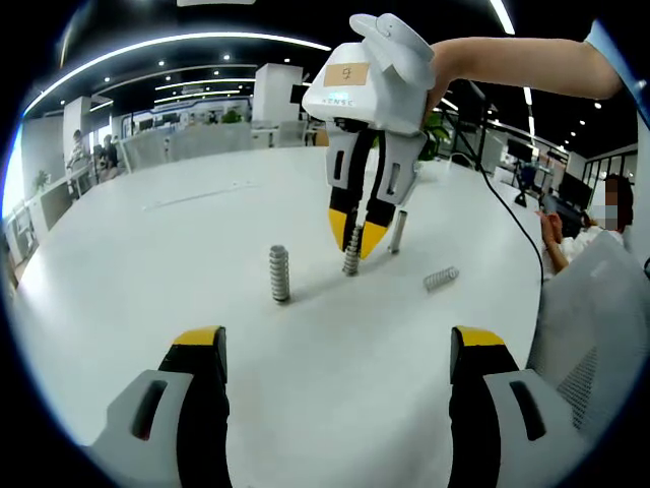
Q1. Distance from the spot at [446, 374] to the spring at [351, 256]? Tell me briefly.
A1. About 0.152 m.

